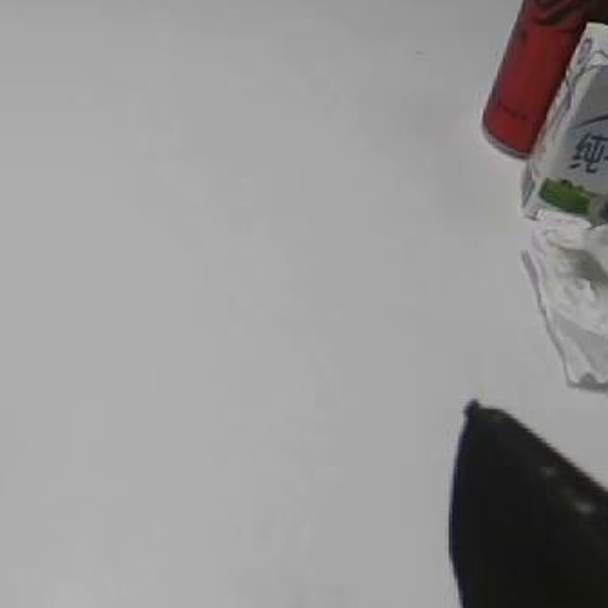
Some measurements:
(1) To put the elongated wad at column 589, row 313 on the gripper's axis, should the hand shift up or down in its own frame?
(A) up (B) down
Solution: (B) down
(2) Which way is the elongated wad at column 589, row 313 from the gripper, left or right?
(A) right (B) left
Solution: (A) right
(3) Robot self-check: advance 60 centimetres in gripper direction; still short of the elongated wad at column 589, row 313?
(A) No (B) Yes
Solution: (A) No
